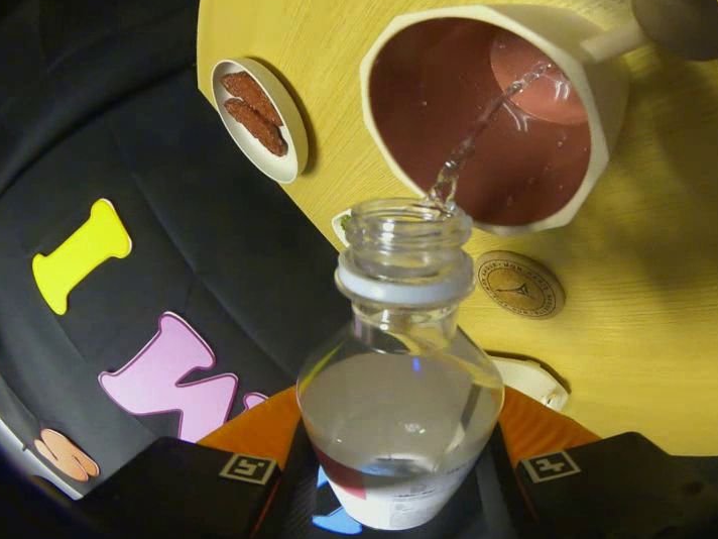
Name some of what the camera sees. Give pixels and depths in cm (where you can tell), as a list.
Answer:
- clear plastic bottle (399, 395)
- cream pink-lined cup (490, 118): 13.3 cm

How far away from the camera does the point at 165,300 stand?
1.902ft

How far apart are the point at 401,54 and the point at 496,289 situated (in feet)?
0.895

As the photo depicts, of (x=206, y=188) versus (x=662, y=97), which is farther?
(x=206, y=188)

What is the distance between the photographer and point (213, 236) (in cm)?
61.8

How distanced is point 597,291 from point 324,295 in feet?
1.657

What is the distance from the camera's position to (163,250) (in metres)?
0.592

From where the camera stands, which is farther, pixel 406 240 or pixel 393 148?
pixel 393 148

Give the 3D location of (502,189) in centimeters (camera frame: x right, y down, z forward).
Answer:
(5.5, -3.5, 11.4)

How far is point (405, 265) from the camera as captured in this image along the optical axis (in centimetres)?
8.0

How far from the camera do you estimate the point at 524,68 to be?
11.5 centimetres

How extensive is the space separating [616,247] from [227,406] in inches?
26.87

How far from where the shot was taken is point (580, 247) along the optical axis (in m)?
0.198

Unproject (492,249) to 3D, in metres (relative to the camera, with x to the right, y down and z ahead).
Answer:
(0.117, -0.019, 0.273)

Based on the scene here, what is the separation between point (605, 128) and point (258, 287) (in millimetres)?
627

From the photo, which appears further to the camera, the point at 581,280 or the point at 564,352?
the point at 564,352

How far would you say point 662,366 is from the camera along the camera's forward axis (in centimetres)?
20.6

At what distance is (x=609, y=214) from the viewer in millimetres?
158
